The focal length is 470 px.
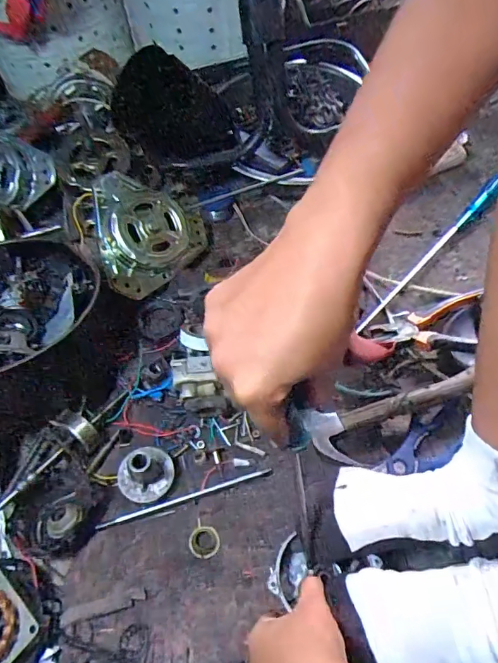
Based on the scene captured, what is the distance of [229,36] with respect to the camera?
2.587ft

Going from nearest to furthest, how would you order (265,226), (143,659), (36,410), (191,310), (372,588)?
(372,588), (143,659), (36,410), (191,310), (265,226)

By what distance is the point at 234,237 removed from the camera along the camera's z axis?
2.328 ft

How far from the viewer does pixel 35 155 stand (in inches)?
27.13

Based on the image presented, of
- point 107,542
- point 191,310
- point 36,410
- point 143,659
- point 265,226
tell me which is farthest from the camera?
point 265,226

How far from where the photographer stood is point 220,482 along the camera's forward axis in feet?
1.66

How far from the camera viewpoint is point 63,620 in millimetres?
429

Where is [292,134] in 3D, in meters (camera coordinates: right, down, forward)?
(0.064, -0.288, 0.685)

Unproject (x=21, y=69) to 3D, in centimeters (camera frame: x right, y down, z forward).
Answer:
(-35.8, -41.2, 73.5)

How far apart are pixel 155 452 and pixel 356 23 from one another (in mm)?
833

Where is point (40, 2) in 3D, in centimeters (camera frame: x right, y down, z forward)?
(-30.3, -47.7, 67.8)

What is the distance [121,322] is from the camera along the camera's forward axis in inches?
23.85

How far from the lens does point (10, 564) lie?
1.542 ft

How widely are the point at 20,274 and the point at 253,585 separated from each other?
420mm

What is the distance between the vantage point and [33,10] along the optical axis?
2.195 ft

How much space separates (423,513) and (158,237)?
0.45 metres

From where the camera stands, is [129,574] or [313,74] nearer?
[129,574]

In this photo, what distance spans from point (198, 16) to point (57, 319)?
56.5cm

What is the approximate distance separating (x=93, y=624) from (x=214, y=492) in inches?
6.32

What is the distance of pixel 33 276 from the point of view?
1.761 ft

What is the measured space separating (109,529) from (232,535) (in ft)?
0.41

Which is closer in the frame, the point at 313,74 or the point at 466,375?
the point at 466,375

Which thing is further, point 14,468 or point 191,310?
point 191,310
